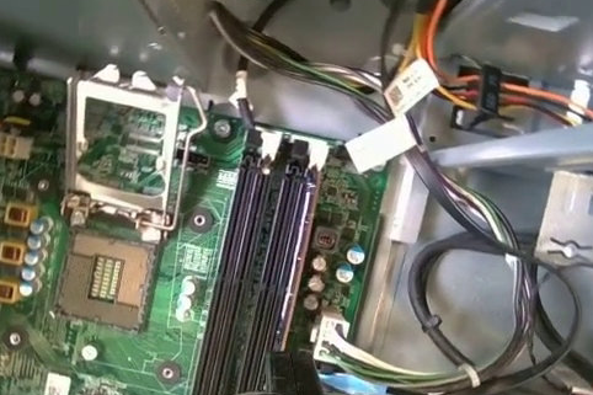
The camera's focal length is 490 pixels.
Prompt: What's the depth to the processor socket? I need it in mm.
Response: around 227 mm

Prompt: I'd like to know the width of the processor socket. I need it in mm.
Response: around 40 mm

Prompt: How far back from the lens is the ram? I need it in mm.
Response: around 221 mm

